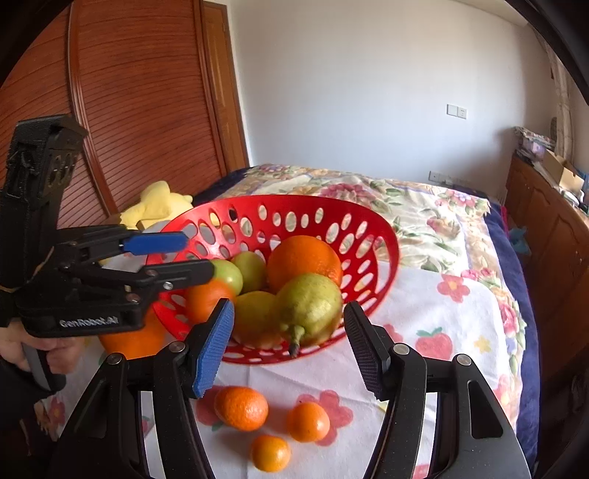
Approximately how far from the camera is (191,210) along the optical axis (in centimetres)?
26.6

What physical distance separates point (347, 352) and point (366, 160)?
1.90 meters

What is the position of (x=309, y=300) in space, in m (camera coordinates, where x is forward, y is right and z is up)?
(0.148, 0.013, -0.038)

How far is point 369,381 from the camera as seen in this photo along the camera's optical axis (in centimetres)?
7.3

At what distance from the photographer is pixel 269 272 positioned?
24.6 cm

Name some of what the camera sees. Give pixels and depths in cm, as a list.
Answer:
- floral cloth (434, 306): 23.3 cm

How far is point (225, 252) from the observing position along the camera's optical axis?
298 mm

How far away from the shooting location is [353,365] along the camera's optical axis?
0.20 metres

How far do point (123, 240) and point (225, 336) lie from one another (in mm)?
129

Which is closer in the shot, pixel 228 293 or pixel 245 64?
pixel 228 293

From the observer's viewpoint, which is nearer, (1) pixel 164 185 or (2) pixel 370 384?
(2) pixel 370 384

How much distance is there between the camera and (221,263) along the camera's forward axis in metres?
0.23

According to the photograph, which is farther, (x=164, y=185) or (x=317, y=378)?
(x=164, y=185)

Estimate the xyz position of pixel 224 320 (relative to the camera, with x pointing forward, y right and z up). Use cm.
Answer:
(9.9, -3.0, -3.6)

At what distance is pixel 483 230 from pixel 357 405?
0.99 metres

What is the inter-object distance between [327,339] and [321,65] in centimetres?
198.7

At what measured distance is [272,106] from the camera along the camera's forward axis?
183.2 cm

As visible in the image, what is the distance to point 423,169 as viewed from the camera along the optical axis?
1.60 metres
